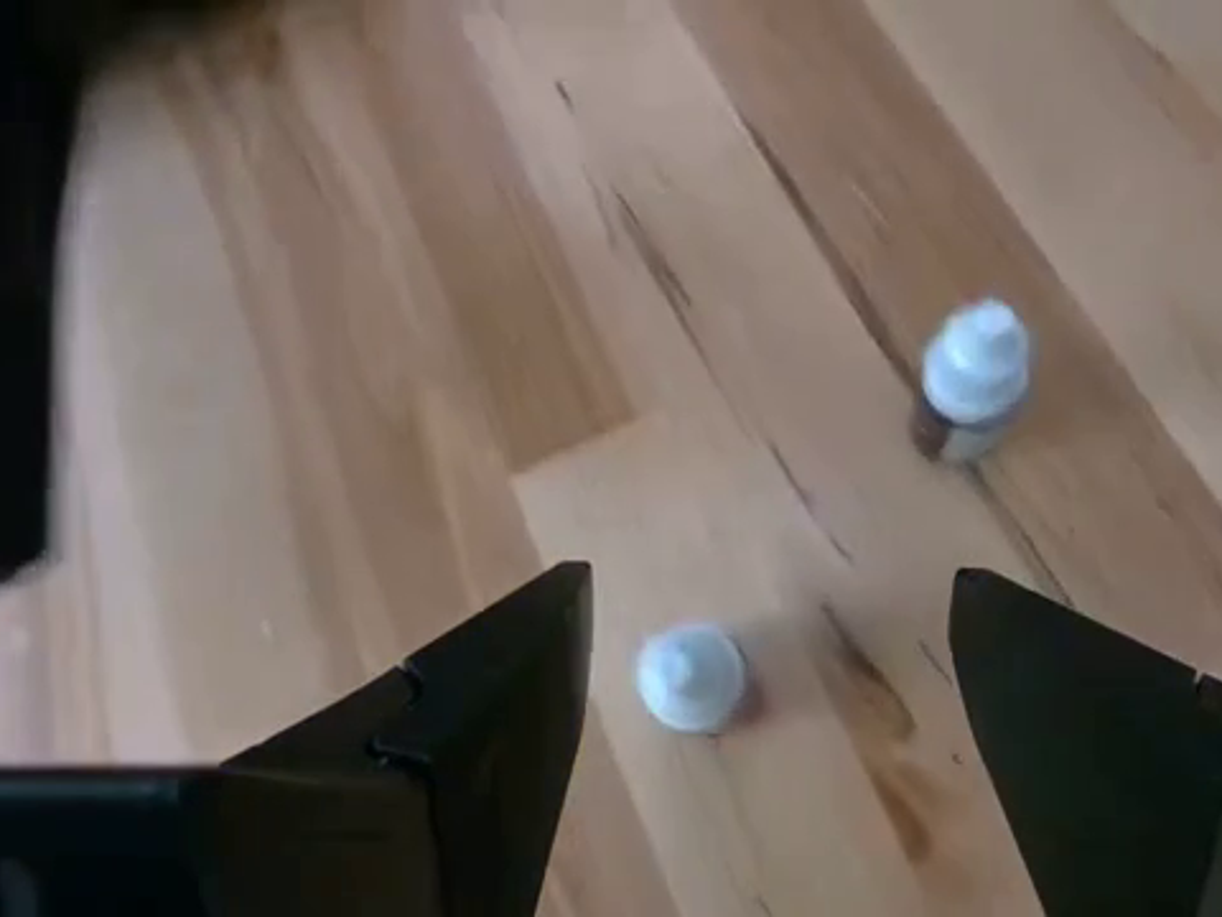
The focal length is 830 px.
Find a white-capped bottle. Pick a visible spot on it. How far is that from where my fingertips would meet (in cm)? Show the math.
Where the fingertips would meet: pixel (790, 611), depth ≈ 11.0 cm
White-capped bottle: pixel (693, 676), depth ≈ 12.7 cm
Ahead = object depth − fingertip depth = 12.7 − 11.0 = 1.7 cm
Right of the fingertips ≈ -1.3 cm
Down from the fingertips ≈ 1.3 cm
Straight-line distance = √(ahead² + right² + down²) = √(1.7² + (-1.3)² + 1.3²) = 2.5 cm
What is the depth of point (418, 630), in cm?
17.9
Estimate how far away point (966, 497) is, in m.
0.172
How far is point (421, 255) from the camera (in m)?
0.210
